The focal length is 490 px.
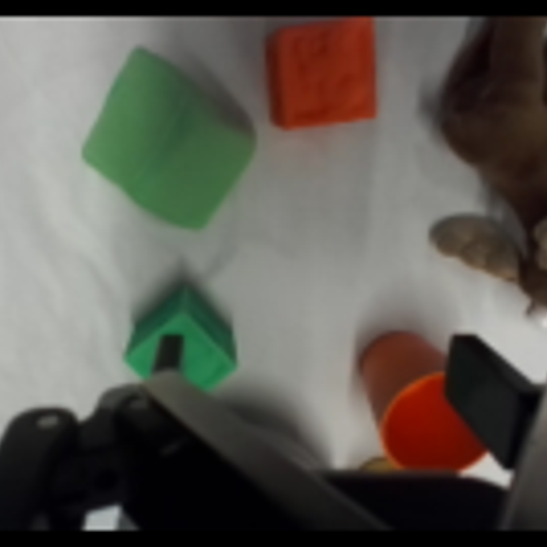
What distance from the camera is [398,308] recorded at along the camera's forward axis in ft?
1.30

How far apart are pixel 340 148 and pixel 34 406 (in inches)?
12.16

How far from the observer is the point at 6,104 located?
313mm

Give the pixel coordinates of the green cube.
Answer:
(181,332)

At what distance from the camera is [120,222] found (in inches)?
13.64

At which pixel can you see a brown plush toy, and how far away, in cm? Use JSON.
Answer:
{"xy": [544, 153], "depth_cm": 31.2}

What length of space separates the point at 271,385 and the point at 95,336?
145 mm

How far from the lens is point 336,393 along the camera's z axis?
16.19 inches

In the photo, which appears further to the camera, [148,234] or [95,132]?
[148,234]

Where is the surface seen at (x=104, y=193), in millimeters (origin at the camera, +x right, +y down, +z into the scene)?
(-120, -57, 339)

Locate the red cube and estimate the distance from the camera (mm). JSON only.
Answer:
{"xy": [320, 71], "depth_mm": 290}

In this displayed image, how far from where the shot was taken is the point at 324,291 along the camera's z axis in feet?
1.26

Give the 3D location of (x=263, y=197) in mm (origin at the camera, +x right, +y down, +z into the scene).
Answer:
(-8, -54, 356)

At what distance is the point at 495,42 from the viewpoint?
30.6 cm

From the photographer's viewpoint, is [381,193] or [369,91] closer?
[369,91]

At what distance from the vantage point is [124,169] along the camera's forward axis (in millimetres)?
301

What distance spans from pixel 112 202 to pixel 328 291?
174 millimetres

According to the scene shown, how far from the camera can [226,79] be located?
0.33 m

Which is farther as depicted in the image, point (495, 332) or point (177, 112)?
point (495, 332)

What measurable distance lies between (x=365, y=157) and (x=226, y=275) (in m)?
0.13
